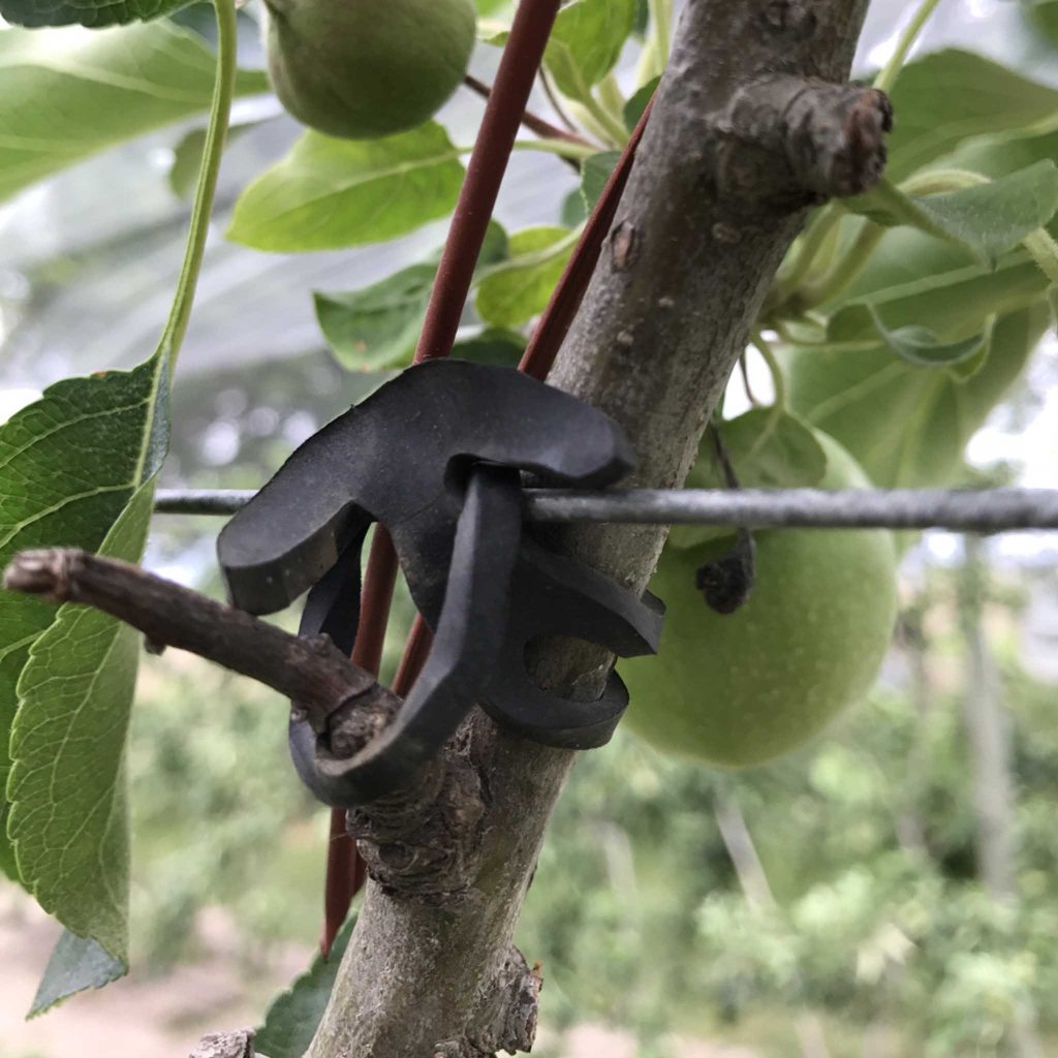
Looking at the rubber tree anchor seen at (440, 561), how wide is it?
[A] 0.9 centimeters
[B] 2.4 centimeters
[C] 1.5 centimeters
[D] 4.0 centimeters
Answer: D
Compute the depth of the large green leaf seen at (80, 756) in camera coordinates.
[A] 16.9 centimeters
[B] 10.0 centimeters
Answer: A
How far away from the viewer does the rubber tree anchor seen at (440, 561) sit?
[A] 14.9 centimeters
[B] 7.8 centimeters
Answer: A
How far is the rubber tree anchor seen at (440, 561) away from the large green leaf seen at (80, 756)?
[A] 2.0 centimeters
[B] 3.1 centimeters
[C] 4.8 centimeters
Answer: C
